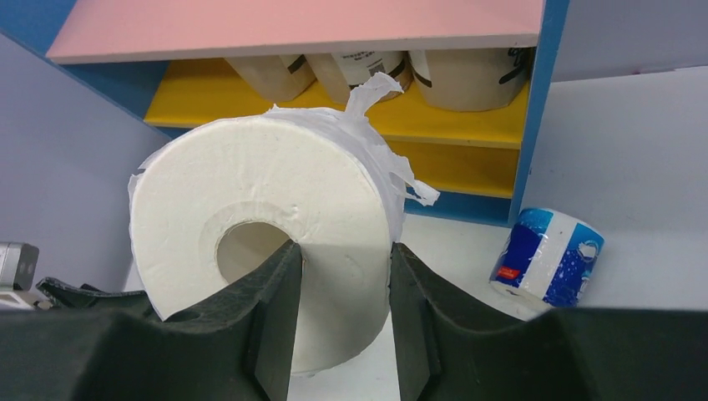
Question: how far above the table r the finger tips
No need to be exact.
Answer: About 451 mm.

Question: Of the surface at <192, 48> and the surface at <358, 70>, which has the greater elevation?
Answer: The surface at <192, 48>.

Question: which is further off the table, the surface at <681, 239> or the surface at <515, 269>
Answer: The surface at <515, 269>.

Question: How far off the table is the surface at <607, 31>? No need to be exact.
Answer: About 96 mm.

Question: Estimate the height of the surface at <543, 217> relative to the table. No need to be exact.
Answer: About 104 mm.

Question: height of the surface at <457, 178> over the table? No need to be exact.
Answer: About 140 mm.

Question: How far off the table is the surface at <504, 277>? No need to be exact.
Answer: About 97 mm.

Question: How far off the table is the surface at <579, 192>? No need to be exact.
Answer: About 0 mm.

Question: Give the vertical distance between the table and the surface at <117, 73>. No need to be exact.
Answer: About 334 mm.

